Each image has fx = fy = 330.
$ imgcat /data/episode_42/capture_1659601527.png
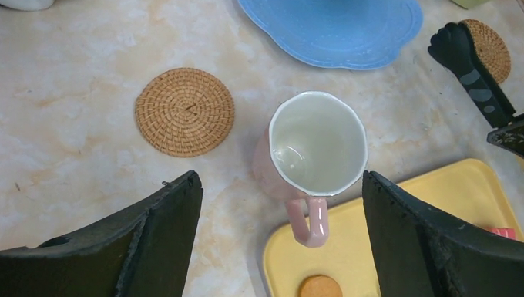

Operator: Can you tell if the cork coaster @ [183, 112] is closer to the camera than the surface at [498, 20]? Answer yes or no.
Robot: Yes
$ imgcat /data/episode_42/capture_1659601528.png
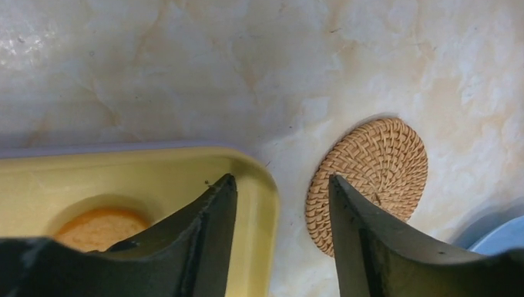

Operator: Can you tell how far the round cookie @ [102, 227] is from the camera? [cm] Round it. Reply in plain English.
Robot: Relative to the camera, the round cookie @ [102, 227] sits at a depth of 14 centimeters.
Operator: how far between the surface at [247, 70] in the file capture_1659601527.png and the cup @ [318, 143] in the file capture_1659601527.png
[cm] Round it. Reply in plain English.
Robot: Straight-line distance, the surface at [247, 70] in the file capture_1659601527.png to the cup @ [318, 143] in the file capture_1659601527.png: 13 centimeters.
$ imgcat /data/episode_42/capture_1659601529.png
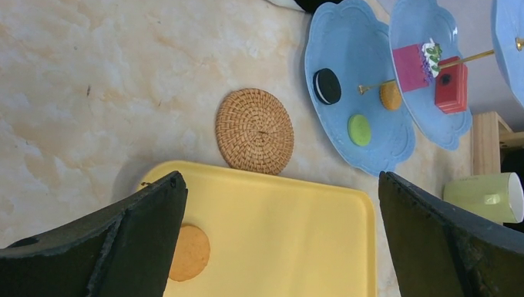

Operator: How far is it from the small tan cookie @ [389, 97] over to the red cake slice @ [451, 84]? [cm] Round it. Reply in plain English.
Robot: The actual distance between the small tan cookie @ [389, 97] and the red cake slice @ [451, 84] is close to 10 centimeters.
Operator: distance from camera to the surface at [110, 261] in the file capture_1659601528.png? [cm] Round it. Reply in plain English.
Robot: The depth at the surface at [110, 261] in the file capture_1659601528.png is 4 centimeters.
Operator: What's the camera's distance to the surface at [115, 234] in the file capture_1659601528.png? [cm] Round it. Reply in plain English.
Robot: The surface at [115, 234] in the file capture_1659601528.png has a depth from the camera of 14 centimeters.
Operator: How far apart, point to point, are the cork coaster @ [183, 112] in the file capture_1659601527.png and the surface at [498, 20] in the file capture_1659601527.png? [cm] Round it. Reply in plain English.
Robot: A string stretched from the cork coaster @ [183, 112] in the file capture_1659601527.png to the surface at [498, 20] in the file capture_1659601527.png would measure 51 centimeters.
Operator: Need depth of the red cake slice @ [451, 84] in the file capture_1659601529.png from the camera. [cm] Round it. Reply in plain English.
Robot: The depth at the red cake slice @ [451, 84] in the file capture_1659601529.png is 40 centimeters.
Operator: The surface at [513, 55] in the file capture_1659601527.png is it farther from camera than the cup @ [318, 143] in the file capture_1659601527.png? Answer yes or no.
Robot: Yes
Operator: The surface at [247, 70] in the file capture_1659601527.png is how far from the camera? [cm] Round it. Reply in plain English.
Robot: The surface at [247, 70] in the file capture_1659601527.png lies at roughly 38 centimeters from the camera.
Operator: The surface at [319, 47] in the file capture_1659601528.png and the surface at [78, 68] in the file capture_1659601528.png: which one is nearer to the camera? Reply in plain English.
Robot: Between the surface at [319, 47] in the file capture_1659601528.png and the surface at [78, 68] in the file capture_1659601528.png, the lens is nearest to the surface at [78, 68] in the file capture_1659601528.png.
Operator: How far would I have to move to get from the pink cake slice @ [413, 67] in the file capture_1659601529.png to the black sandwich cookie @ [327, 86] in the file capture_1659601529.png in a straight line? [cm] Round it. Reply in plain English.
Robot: The vector from the pink cake slice @ [413, 67] in the file capture_1659601529.png to the black sandwich cookie @ [327, 86] in the file capture_1659601529.png has a length of 11 centimeters.
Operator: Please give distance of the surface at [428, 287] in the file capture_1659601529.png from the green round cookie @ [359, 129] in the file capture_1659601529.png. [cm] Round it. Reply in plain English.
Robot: Measured in 3D, the distance from the surface at [428, 287] in the file capture_1659601529.png to the green round cookie @ [359, 129] in the file capture_1659601529.png is 37 centimeters.
